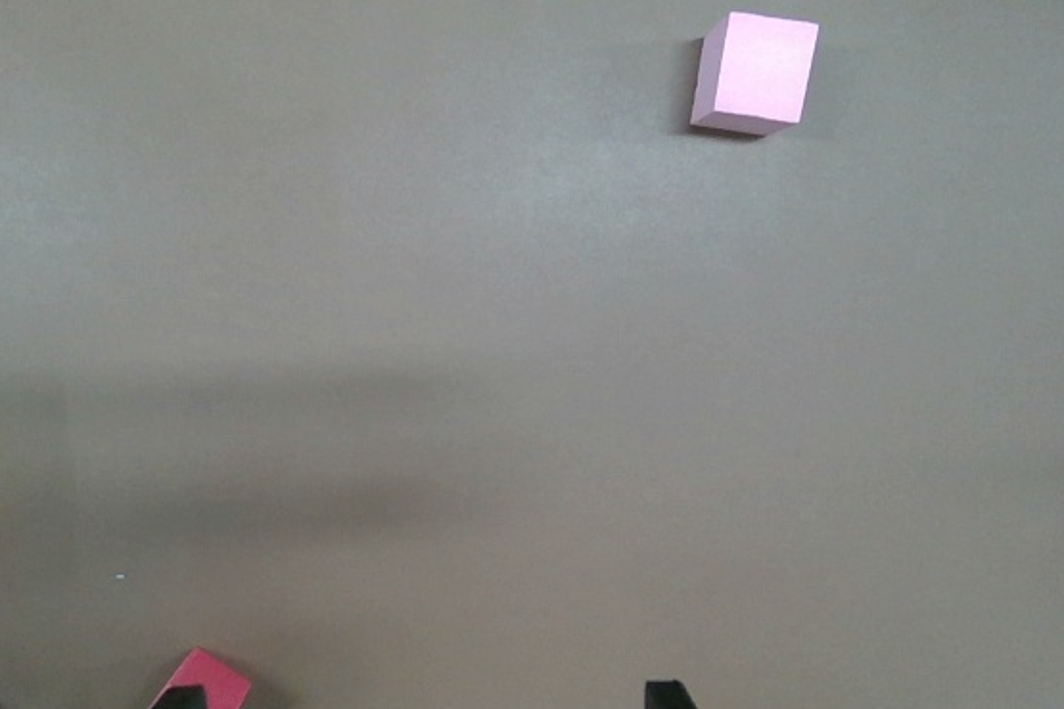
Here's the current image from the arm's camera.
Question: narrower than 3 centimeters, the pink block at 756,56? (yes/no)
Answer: no

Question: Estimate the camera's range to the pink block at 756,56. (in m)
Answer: 0.483

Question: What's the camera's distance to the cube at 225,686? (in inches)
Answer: 24.6

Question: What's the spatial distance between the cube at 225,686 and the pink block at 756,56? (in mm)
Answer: 626

